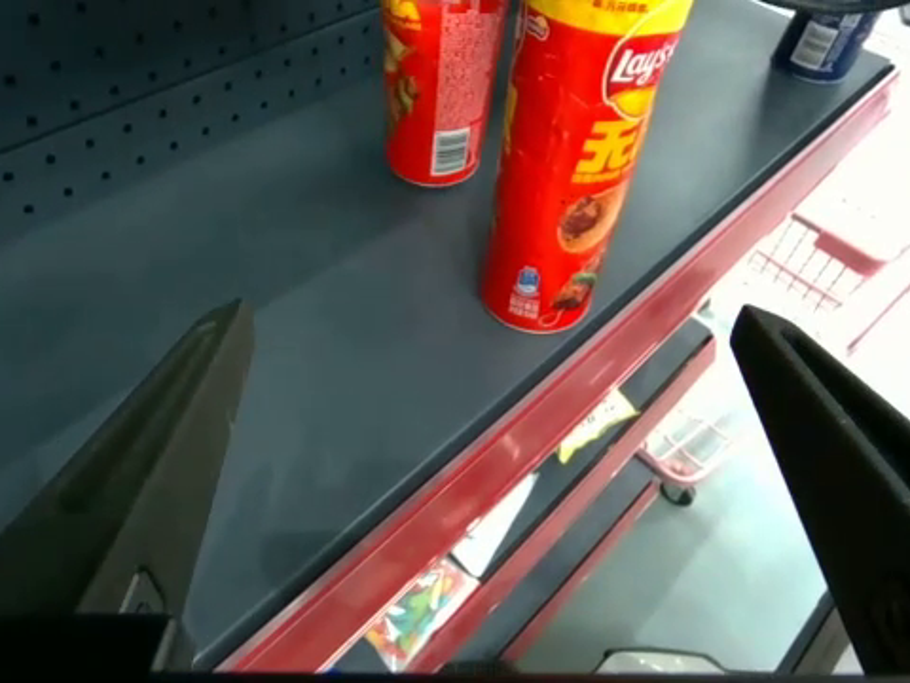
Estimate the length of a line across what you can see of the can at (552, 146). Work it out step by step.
Actual size ≈ 6.3 cm
Endpoints: (504, 130), (631, 174)
Size in the image = √((631 - 504)² + (174 - 130)²) = 134 px
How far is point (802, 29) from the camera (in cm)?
53.5
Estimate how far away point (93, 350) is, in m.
0.338
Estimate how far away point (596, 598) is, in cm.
120.9
